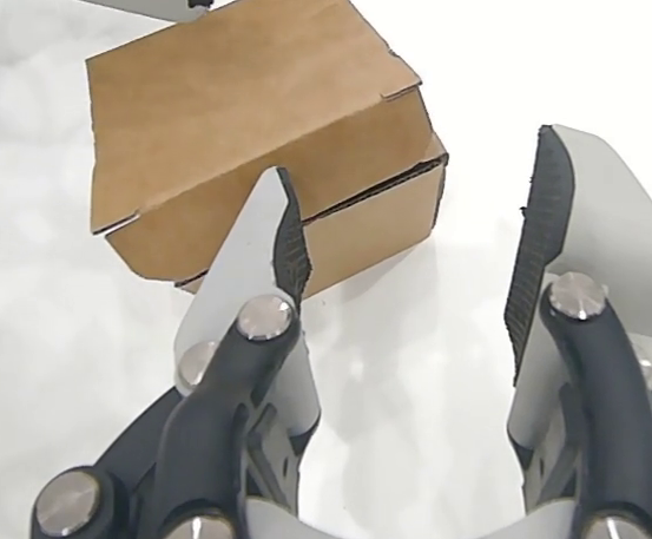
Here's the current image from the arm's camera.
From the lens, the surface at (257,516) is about 7.2 cm away.
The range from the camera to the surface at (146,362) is 24.8 cm.
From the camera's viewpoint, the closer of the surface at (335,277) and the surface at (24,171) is the surface at (335,277).
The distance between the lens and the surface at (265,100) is 15.1 cm.
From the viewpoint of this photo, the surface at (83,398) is 24.9 cm away.
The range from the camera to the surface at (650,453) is 6.7 cm.
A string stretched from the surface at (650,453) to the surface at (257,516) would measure 4.5 cm.
